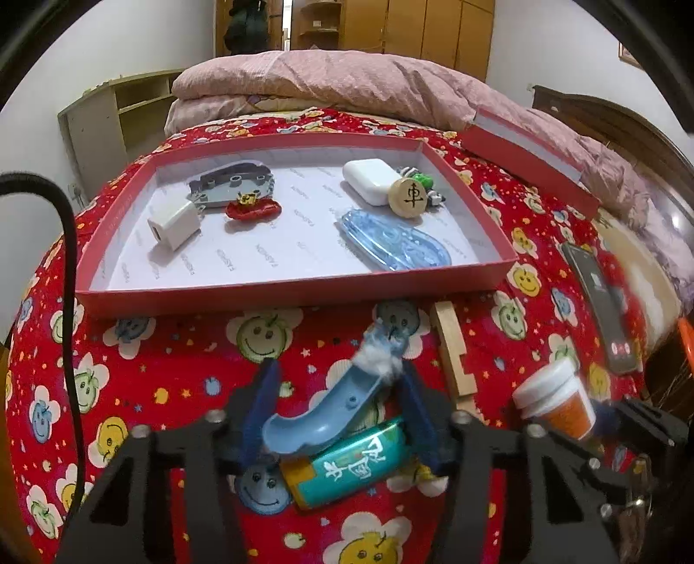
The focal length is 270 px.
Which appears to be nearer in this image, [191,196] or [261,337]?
[261,337]

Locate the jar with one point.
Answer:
(555, 399)

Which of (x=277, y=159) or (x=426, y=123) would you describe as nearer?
(x=277, y=159)

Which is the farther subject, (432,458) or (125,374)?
(125,374)

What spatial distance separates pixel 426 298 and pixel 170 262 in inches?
6.55

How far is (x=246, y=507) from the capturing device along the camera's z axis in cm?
8.2

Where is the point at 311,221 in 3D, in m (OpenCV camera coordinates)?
(-0.017, -0.053, 0.182)

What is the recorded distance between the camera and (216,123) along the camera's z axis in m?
0.432

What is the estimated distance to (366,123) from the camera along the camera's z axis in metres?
0.421

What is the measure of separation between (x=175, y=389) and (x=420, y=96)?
0.805m

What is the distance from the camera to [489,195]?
23.4 cm

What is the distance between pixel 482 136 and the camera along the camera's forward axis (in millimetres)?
322

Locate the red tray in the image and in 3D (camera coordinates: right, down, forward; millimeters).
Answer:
[295, 291], at (-19, -3, 124)

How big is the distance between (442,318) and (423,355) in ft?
0.072

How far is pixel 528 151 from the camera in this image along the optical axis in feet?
0.944

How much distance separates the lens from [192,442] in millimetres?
61

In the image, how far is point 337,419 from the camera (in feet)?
0.333

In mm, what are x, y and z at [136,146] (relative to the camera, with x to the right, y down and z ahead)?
(-1269, -957, 1127)

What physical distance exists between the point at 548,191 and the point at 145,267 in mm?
523

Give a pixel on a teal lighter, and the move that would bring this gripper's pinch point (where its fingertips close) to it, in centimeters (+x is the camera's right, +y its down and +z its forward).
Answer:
(347, 469), offset (0.5, 3.3, -4.2)
